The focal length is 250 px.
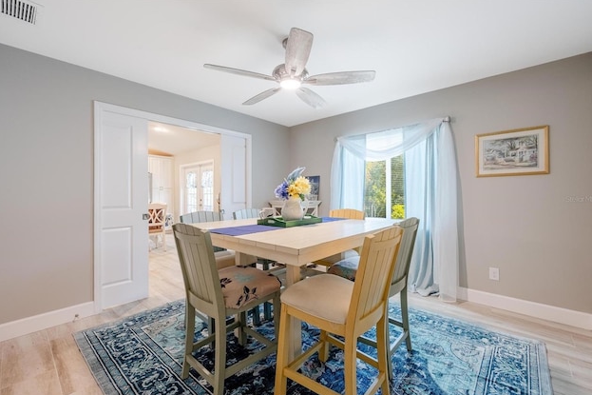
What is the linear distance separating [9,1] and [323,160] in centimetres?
354

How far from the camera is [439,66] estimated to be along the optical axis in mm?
2481

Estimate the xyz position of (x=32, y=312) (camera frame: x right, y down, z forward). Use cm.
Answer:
(-232, 102, 223)

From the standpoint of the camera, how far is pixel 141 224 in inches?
115

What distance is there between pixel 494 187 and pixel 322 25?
2381 millimetres

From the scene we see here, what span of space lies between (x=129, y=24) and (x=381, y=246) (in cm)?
234

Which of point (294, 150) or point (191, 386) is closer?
point (191, 386)

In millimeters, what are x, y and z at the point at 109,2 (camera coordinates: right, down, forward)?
(-1228, -1284, 1682)

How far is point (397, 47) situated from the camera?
7.12 ft

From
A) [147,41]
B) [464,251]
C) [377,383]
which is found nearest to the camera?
[377,383]

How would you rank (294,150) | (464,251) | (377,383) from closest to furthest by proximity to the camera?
(377,383), (464,251), (294,150)

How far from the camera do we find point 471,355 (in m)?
1.83

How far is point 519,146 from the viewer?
255 cm

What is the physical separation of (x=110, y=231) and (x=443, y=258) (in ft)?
12.0

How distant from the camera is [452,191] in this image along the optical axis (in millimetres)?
2880

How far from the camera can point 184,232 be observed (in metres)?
1.39

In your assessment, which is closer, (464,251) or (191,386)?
(191,386)

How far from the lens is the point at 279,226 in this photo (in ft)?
6.65

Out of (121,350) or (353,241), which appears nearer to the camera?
(353,241)

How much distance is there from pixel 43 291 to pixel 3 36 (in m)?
2.15

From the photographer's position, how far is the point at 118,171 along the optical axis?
2753 millimetres

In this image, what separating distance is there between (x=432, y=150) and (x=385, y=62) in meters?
1.25

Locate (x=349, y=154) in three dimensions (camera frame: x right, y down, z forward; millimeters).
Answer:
(818, -654, 3904)
